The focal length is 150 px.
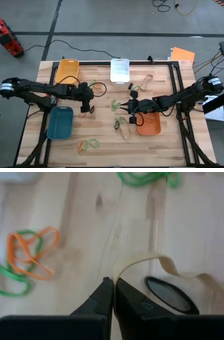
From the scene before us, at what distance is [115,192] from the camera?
7.84 inches

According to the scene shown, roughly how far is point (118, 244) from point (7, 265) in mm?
149

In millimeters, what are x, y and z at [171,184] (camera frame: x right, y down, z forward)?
(74, -90, 196)

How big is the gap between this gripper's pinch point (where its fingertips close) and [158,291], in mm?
82

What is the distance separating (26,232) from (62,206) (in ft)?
0.199

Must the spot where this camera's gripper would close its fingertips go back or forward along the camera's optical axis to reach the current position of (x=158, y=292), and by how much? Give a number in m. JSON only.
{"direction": "forward", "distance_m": 0.061}

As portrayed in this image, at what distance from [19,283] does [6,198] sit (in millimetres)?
128

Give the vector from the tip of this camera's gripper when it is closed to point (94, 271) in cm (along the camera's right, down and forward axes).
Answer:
(-2.2, -0.2, 7.2)

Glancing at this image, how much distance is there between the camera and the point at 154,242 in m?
0.184

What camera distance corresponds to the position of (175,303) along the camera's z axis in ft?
0.549

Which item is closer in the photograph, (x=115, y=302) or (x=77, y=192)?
(x=115, y=302)

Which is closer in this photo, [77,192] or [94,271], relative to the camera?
[94,271]

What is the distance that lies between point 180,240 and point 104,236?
0.089 meters

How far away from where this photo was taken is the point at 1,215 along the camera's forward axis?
20.5 cm

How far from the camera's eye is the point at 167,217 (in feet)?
0.617

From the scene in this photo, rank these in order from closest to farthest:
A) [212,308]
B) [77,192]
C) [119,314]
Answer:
1. [119,314]
2. [212,308]
3. [77,192]

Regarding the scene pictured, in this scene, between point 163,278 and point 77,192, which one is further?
point 77,192

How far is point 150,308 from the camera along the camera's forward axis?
6.4 cm

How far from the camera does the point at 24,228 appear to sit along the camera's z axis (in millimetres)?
199

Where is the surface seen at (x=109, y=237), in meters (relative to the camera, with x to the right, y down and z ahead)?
(-0.004, -0.023, 0.188)

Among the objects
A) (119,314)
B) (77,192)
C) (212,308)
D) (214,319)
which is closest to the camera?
(214,319)

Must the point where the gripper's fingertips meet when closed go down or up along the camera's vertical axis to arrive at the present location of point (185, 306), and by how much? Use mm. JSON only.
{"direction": "down", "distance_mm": 33}

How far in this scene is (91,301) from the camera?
6.8cm

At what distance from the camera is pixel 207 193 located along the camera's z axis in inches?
7.49

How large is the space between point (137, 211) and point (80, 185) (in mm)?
85

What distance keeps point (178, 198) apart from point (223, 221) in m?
0.056

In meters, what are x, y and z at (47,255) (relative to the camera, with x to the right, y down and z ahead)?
(-0.083, -0.001, 0.189)
